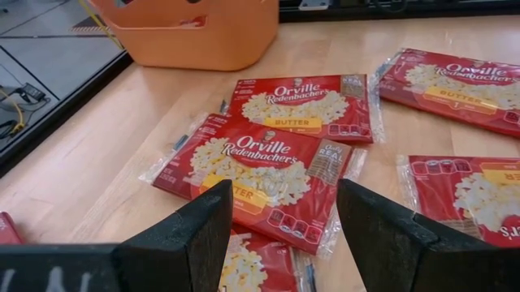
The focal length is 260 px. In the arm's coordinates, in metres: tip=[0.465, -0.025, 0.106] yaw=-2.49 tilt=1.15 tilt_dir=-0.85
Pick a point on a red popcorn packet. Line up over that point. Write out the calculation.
Red popcorn packet: at (322, 106)
Where the gripper would land: (298, 280)
Error right in the image ≈ 0.042 m
Error up in the image ≈ 0.170 m
Image right, in the arm's axes = (cos(yaw), sin(yaw)) = (cos(-2.49), sin(-2.49)) = (-0.795, -0.606)
Image up, in the arm's axes = (-sin(yaw), cos(yaw)) = (0.606, -0.795)
Move = error right × image right + error up × image up = 0.042 × (-0.795, -0.606) + 0.170 × (0.606, -0.795) = (0.070, -0.161) m
Goal = tip + move = (0.465, -0.025) + (0.070, -0.161) = (0.535, -0.186) m
Distance to move = √(0.070² + (-0.161)²) = 0.176 m
Lined up already (within 0.02 m)? 0.176 ≥ 0.02, so no
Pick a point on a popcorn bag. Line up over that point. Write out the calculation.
Popcorn bag: at (266, 268)
Where the gripper would land: (298, 280)
Error right in the image ≈ -0.022 m
Error up in the image ≈ 0.008 m
Image right, in the arm's axes = (cos(yaw), sin(yaw)) = (cos(-2.49), sin(-2.49)) = (-0.795, -0.606)
Image up, in the arm's axes = (-sin(yaw), cos(yaw)) = (0.606, -0.795)
Move = error right × image right + error up × image up = -0.022 × (-0.795, -0.606) + 0.008 × (0.606, -0.795) = (0.022, 0.007) m
Goal = tip + move = (0.465, -0.025) + (0.022, 0.007) = (0.487, -0.018) m
Distance to move = √(0.022² + 0.007²) = 0.023 m
Lined up already (within 0.02 m)? 0.023 ≥ 0.02, so no
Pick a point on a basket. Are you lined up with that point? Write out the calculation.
Basket: at (212, 35)
Where the gripper would land: (298, 280)
Error right in the image ≈ -0.085 m
Error up in the image ≈ 0.295 m
Image right, in the arm's axes = (cos(yaw), sin(yaw)) = (cos(-2.49), sin(-2.49)) = (-0.795, -0.606)
Image up, in the arm's axes = (-sin(yaw), cos(yaw)) = (0.606, -0.795)
Move = error right × image right + error up × image up = -0.085 × (-0.795, -0.606) + 0.295 × (0.606, -0.795) = (0.246, -0.183) m
Goal = tip + move = (0.465, -0.025) + (0.246, -0.183) = (0.711, -0.208) m
Distance to move = √(0.246² + (-0.183)²) = 0.307 m
Lined up (within 0.02 m)? 0.307 ≥ 0.02, so no
